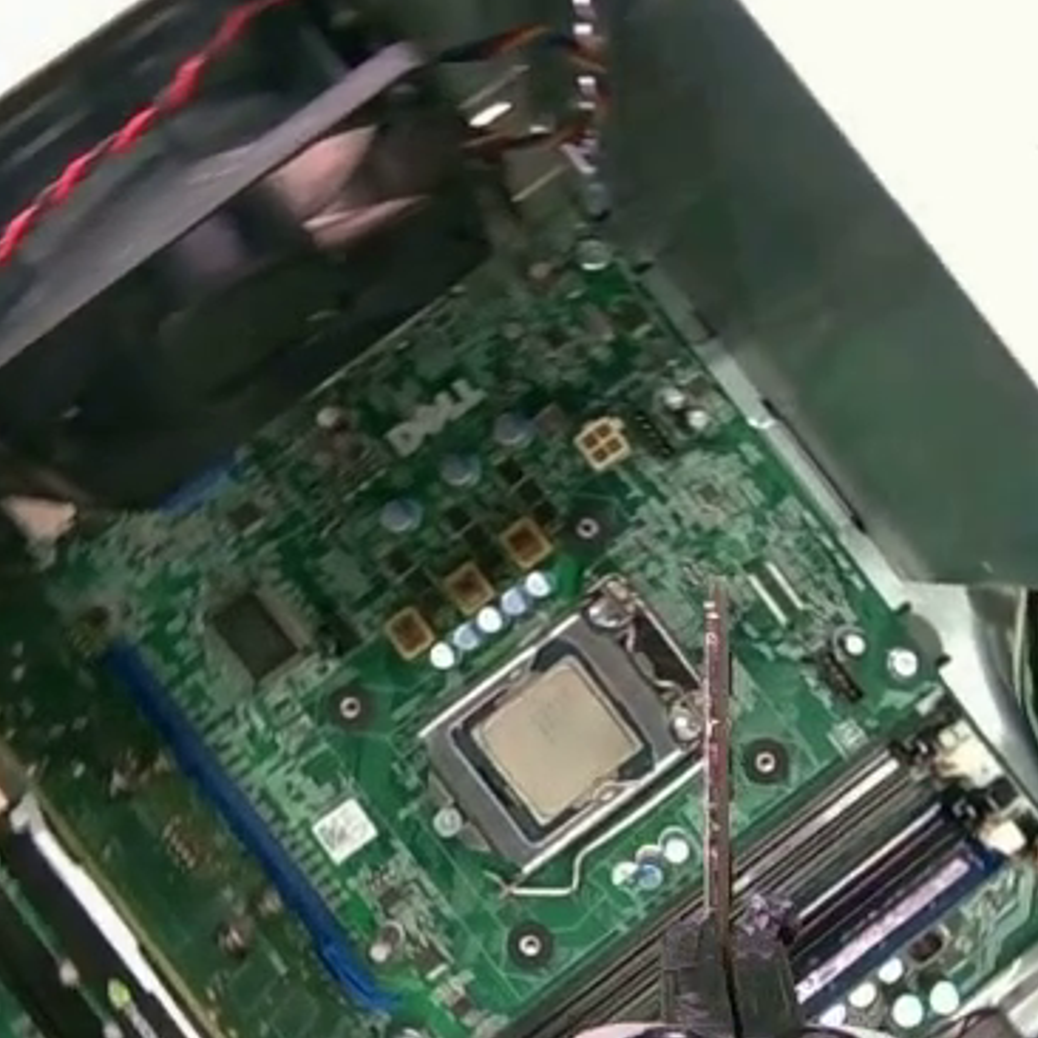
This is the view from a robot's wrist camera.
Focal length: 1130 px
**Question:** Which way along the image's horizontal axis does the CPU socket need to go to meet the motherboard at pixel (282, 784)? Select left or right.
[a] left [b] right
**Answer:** a

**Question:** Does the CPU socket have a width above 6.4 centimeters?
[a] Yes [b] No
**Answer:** b

